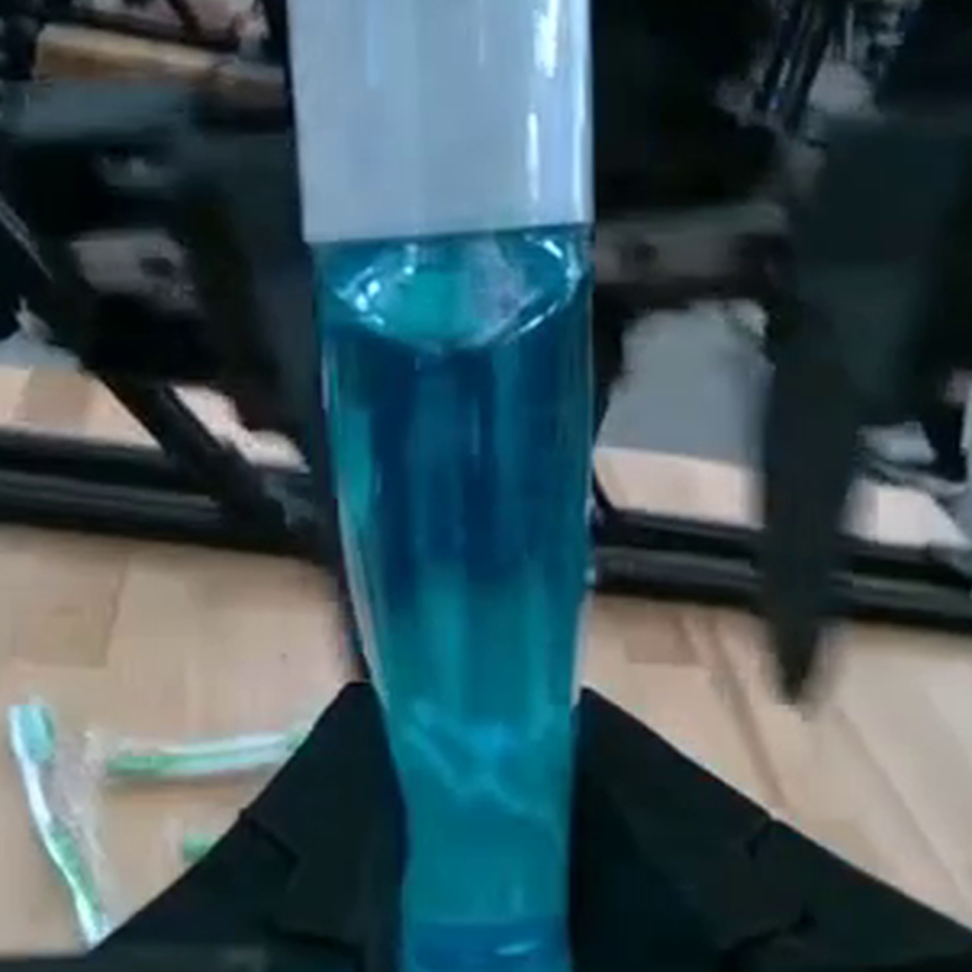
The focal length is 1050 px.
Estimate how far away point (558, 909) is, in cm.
9.0
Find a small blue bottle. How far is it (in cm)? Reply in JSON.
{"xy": [442, 65], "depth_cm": 7.1}
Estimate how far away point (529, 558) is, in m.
0.080
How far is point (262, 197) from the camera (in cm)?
15.5
